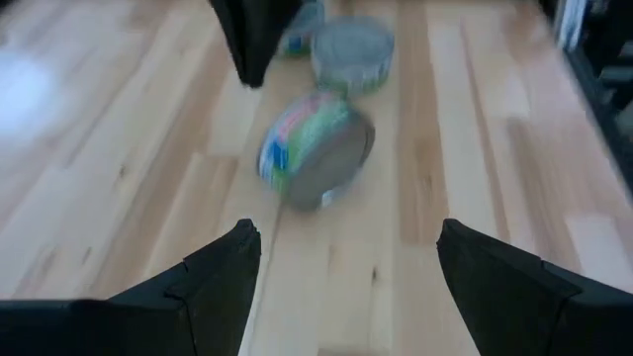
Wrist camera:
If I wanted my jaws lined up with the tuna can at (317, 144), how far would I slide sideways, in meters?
It's 0.011 m to the left.

